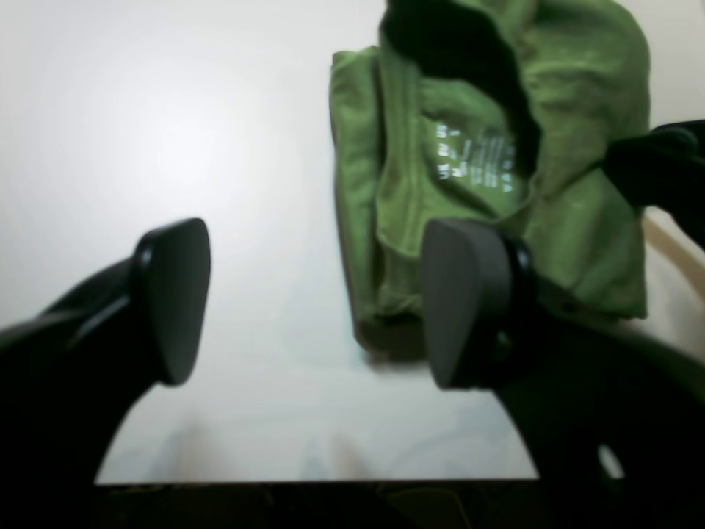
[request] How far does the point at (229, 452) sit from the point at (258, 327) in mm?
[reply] Around 60 millimeters, point to point.
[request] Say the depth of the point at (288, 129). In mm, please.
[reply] Looks like 233 millimeters.
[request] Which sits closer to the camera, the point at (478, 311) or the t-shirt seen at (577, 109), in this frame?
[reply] the point at (478, 311)
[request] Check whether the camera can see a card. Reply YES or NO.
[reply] NO
